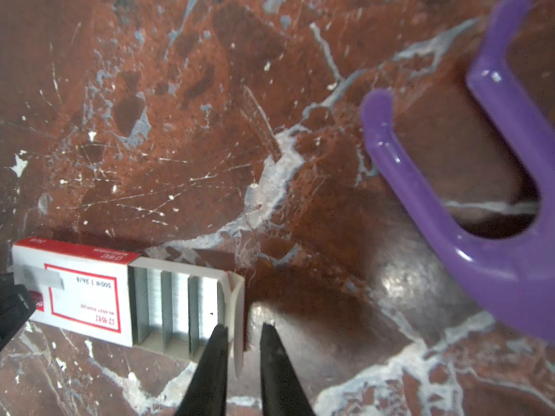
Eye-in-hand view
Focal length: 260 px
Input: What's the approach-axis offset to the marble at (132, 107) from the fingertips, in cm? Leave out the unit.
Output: 5.2
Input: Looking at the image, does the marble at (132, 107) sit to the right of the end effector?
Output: nope
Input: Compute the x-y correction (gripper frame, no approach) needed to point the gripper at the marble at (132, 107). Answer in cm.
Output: left by 4.5 / up by 6.8
